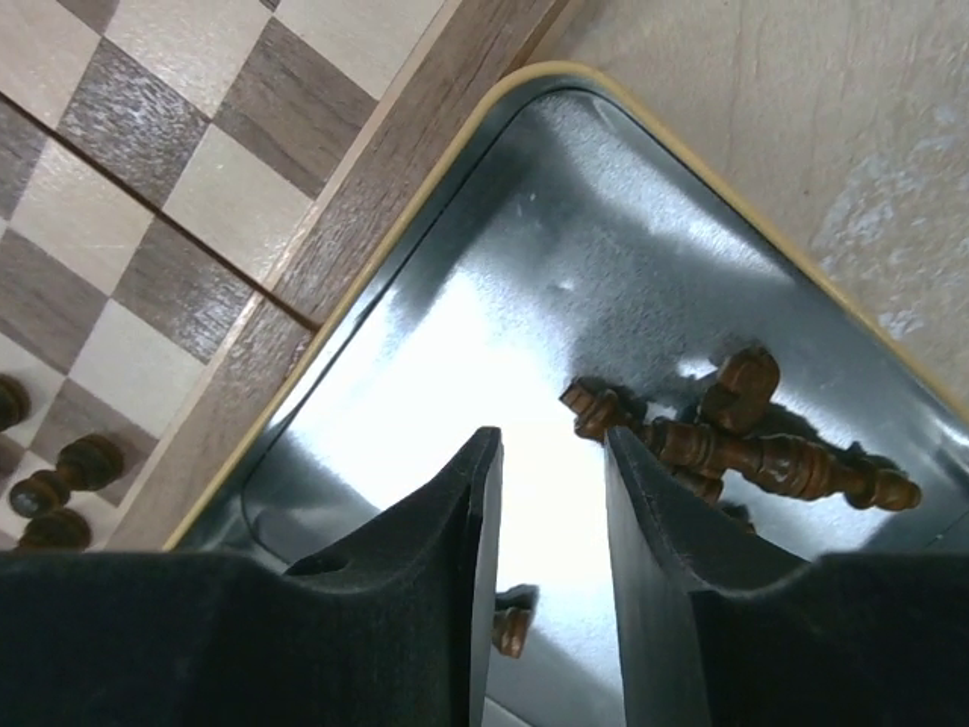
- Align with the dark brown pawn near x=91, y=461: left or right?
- Left, judging by the image.
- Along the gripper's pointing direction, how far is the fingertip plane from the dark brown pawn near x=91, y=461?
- Close to 0.6 inches.
